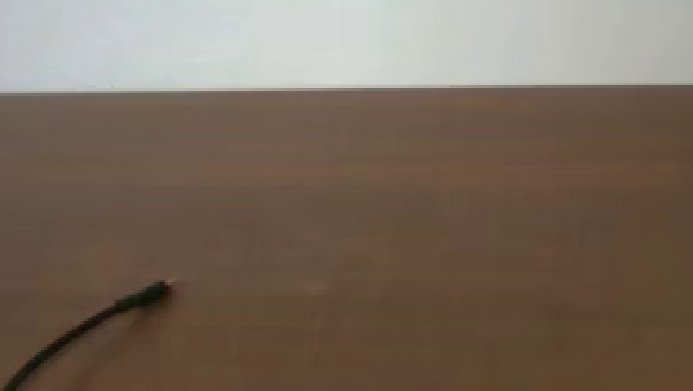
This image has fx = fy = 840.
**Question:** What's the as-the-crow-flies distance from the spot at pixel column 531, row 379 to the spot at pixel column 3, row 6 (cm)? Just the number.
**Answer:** 52.1

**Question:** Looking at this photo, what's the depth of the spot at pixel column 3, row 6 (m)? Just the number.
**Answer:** 0.690

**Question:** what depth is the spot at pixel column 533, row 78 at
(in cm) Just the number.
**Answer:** 61.3

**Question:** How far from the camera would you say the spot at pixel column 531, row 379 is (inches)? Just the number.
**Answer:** 13.8

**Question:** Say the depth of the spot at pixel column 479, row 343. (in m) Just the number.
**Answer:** 0.376

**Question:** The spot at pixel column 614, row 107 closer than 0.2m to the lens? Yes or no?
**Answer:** no

